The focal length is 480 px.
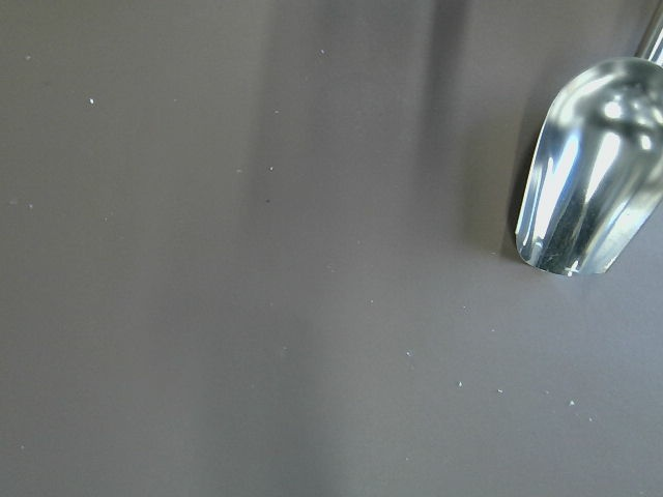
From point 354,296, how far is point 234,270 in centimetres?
9.0

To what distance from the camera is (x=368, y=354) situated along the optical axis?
34.9 centimetres

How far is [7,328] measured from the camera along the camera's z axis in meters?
0.354

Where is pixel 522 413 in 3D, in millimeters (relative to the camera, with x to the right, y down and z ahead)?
(137, 120, 344)

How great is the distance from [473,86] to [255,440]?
0.305m

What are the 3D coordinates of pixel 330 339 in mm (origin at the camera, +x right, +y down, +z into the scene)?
(-1, 67, 350)

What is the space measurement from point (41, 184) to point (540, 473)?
16.63 inches

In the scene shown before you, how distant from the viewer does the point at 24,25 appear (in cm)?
36.4

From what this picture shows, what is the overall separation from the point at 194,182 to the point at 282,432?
0.638 feet

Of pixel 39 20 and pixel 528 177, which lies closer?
pixel 528 177

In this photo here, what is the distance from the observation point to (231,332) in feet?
1.153

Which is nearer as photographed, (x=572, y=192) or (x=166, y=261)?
(x=572, y=192)

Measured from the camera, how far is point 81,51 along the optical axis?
362 millimetres

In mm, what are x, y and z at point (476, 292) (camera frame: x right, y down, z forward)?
(104, 33, 348)

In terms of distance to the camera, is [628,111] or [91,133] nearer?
[628,111]

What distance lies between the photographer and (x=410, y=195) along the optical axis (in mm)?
352

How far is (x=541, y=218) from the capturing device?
33.1cm

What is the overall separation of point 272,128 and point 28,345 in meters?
0.242

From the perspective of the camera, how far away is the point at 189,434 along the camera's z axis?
0.349 meters

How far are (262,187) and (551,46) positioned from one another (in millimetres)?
238

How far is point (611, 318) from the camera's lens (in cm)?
34.6
